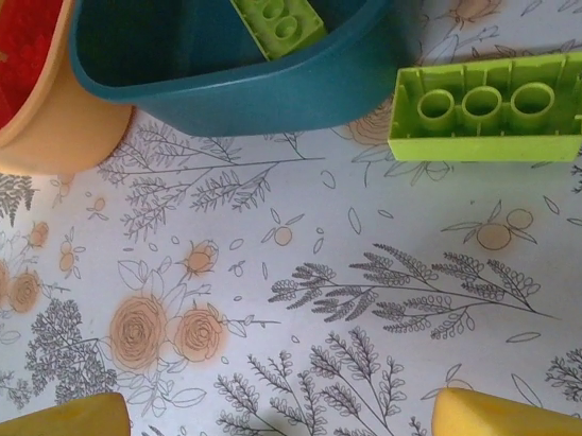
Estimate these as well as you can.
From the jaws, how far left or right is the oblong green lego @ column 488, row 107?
About 79 millimeters to the right.

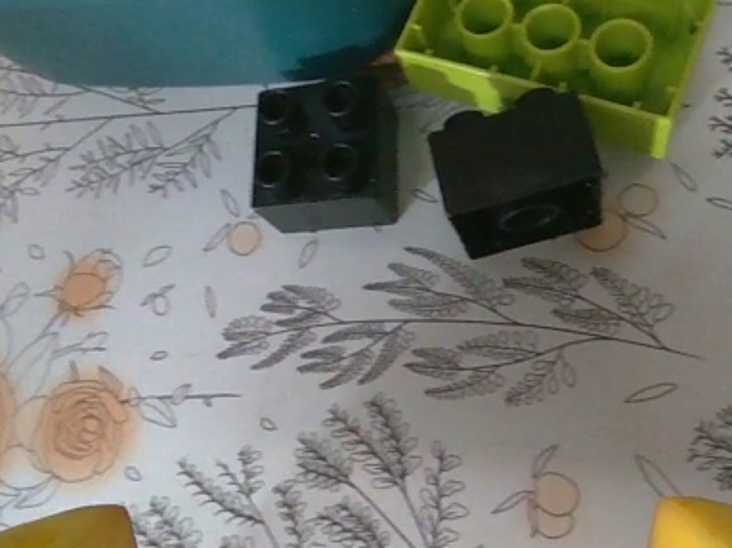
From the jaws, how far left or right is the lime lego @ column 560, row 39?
About 40 millimeters to the right.

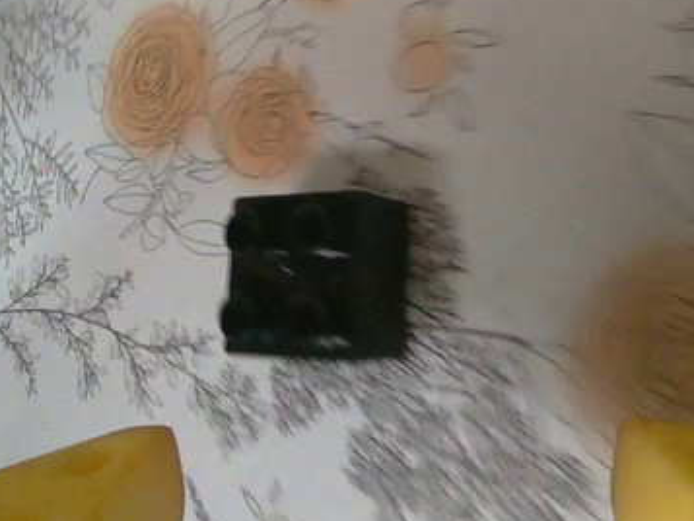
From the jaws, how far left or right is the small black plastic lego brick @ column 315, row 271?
About 14 millimeters to the left.

